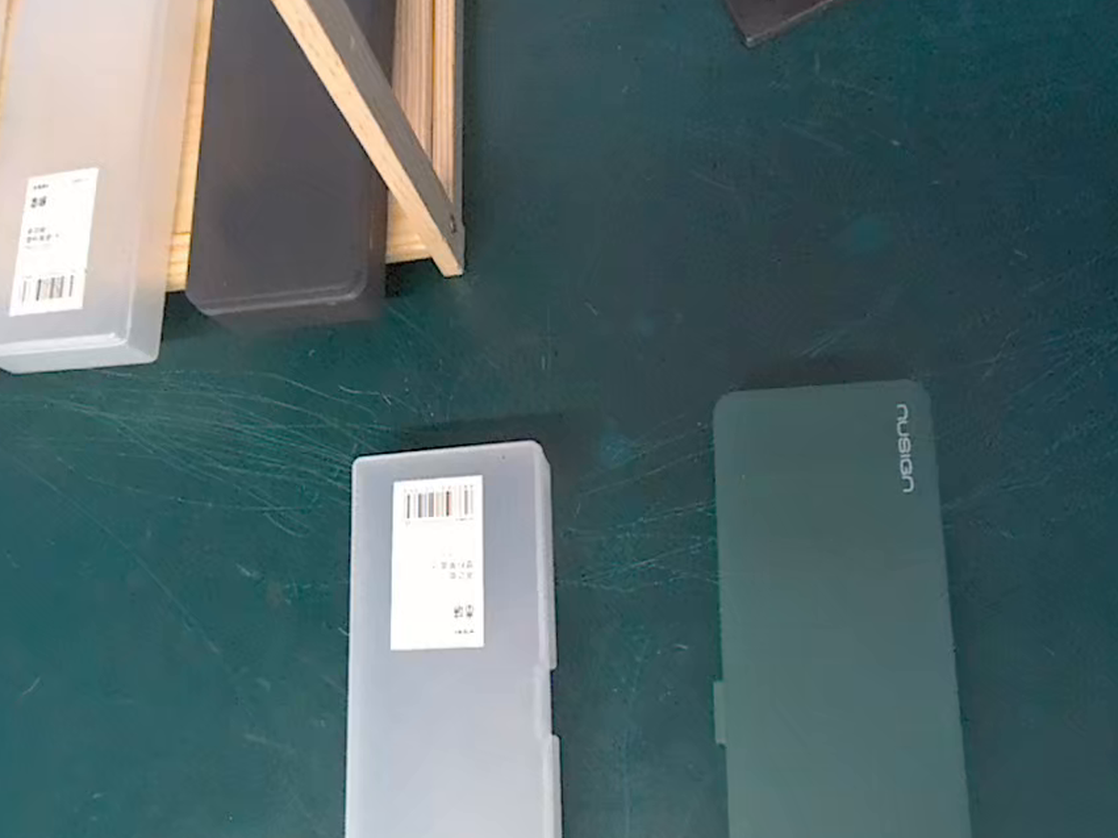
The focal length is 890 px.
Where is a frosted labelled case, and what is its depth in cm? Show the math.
Position in the image: (451, 786)
Endpoints: (346, 800), (558, 805)
Apparent size = √((558 - 346)² + (805 - 800)²) = 212 px
True size ≈ 7.2 cm
Distance = focal length · true size / apparent size = 890 · 7.2 / 212 = 30.2 cm
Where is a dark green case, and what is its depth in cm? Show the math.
Position in the image: (837, 632)
Endpoints: (726, 755), (960, 738)
Apparent size = √((960 - 726)² + (755 - 738)²) = 235 px
True size ≈ 7.0 cm
Distance = focal length · true size / apparent size = 890 · 7.0 / 235 = 26.5 cm
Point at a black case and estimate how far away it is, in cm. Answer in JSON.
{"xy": [284, 183], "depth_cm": 33.3}
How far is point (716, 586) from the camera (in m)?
0.313
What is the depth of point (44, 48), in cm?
37.3
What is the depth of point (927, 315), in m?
0.317
